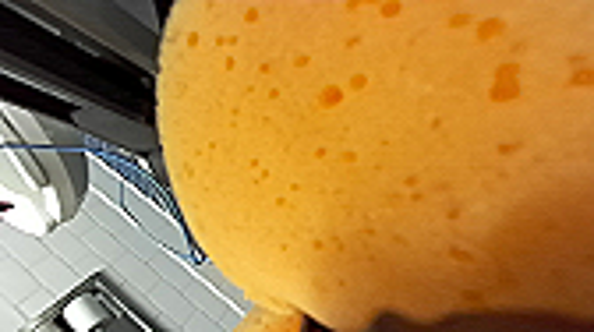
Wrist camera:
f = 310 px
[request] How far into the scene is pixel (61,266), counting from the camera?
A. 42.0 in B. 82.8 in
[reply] A
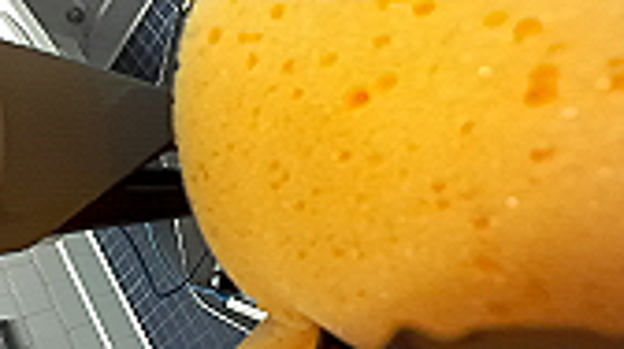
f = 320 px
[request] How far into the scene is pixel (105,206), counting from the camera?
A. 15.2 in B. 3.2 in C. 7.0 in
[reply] C
